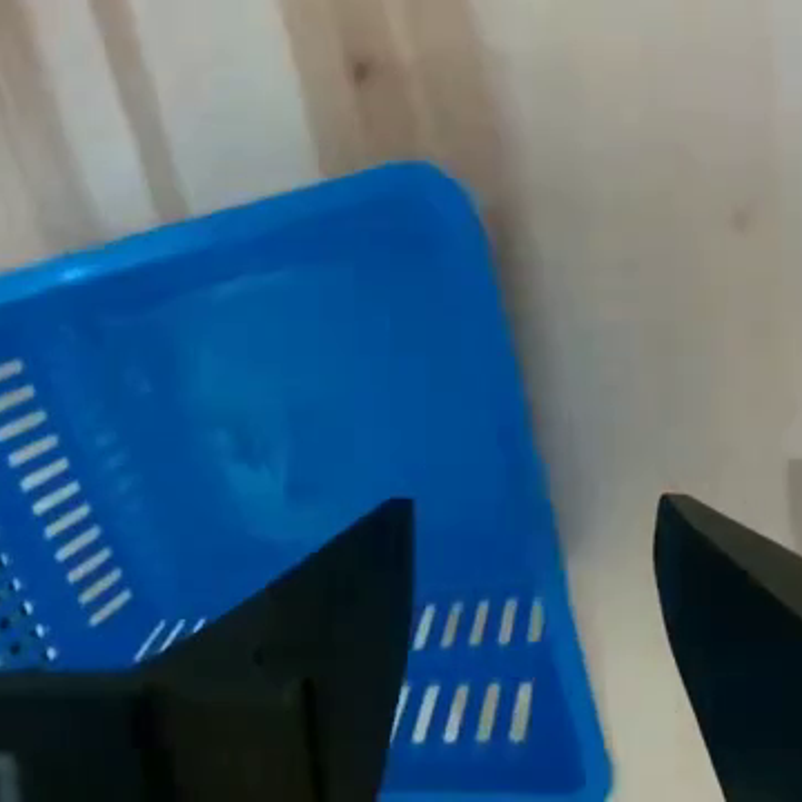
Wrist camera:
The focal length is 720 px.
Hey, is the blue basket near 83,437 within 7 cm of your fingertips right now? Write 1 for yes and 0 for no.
0
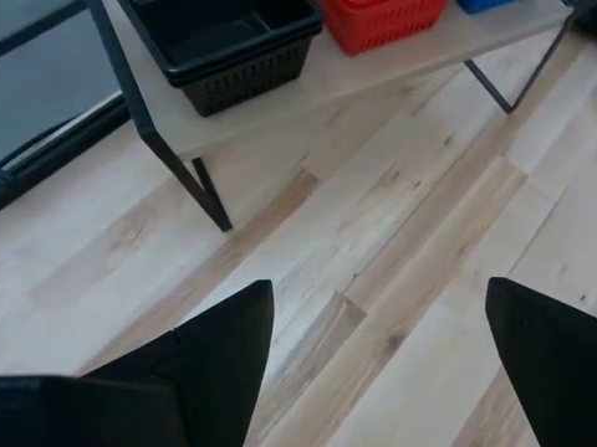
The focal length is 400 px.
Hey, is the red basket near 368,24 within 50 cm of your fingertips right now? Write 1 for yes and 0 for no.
1
